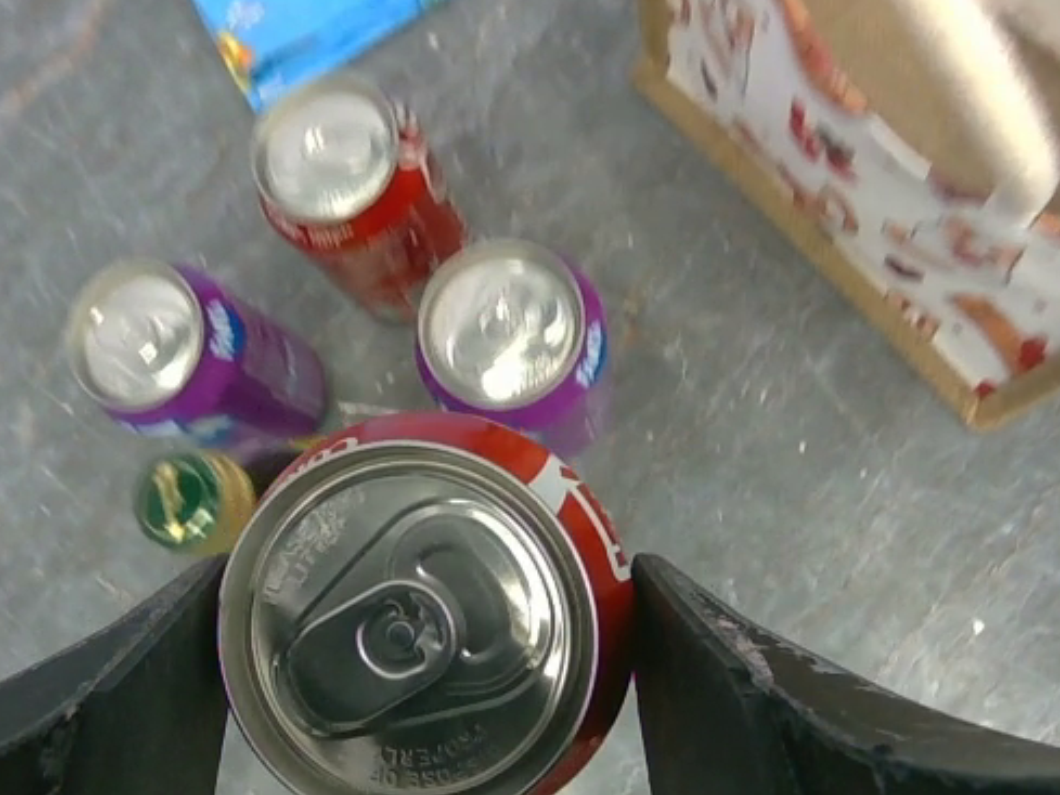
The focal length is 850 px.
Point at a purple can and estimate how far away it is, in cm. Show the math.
Pixel: (512, 326)
Opposite edges: (423, 299), (604, 372)
Size in pixels = sqrt((604 - 423)**2 + (372 - 299)**2) = 195 px
Real size ~ 6.4 cm
Distance = focal length * real size / size in pixels = 850 * 6.4 / 195 = 27.9 cm
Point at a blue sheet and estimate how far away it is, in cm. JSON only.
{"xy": [291, 11], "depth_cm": 41.7}
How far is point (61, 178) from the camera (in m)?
0.45
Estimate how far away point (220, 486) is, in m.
0.21
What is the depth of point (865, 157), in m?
0.25
